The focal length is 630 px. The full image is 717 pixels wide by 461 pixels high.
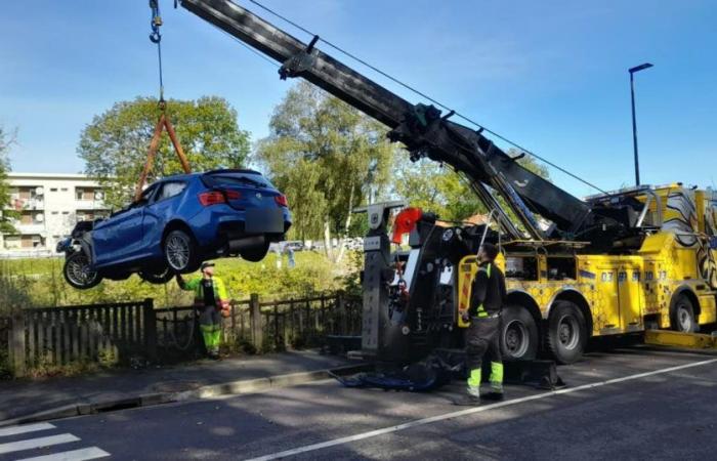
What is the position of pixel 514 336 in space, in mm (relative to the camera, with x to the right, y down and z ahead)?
(2408, 1634, 9664)

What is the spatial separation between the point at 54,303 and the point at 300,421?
25.2 ft

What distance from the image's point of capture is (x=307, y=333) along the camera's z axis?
42.2 feet

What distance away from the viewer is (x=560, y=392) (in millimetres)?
7914

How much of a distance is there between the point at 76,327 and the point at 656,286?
10.3 metres

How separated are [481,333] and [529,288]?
2.63m

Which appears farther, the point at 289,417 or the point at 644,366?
the point at 644,366

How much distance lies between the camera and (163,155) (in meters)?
35.5

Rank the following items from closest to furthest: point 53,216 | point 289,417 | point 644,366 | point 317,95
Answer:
point 289,417, point 644,366, point 317,95, point 53,216

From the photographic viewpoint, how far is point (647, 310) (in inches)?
456

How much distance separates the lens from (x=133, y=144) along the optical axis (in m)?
43.3

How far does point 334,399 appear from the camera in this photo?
26.7 ft

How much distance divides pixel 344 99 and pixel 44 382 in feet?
20.7

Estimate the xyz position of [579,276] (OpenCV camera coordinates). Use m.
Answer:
(3.74, 0.77, 10.63)

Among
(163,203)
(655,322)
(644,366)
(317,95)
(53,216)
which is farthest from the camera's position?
(53,216)

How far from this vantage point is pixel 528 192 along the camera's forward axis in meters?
11.6

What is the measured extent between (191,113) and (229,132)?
134 inches

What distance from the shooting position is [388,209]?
908cm

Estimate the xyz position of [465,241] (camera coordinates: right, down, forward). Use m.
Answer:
(1.61, 0.16, 9.45)

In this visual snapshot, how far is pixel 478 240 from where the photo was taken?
966 cm

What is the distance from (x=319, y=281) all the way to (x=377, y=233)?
23.9 feet

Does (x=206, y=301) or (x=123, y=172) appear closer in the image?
(x=206, y=301)

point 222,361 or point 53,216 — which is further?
point 53,216
